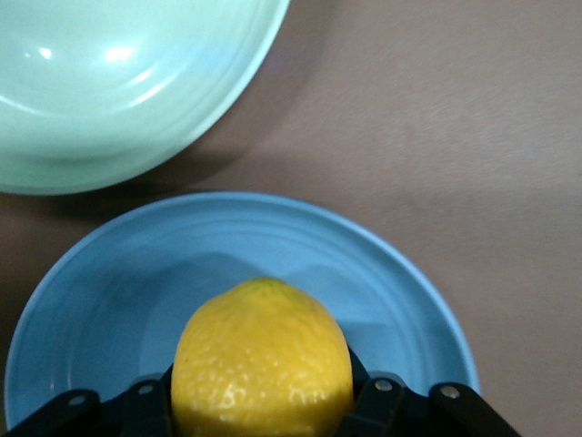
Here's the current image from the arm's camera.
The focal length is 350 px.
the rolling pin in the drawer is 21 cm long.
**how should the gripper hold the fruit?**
gently but firmly, without squashing it

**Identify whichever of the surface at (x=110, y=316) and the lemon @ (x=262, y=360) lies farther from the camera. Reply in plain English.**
I think the surface at (x=110, y=316).

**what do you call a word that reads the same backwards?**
a palindrome

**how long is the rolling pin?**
21 cm

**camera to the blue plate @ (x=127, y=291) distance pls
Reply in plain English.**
Somewhere near 16.0 cm.

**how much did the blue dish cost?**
i can't tell its price from a photo.

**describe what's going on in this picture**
a black gripper is at the bottom edge with a yellow lemon between its fingers, over a blue dish. a pale green dish sits at the upper left, and both dishes are on a plain brownish surface.

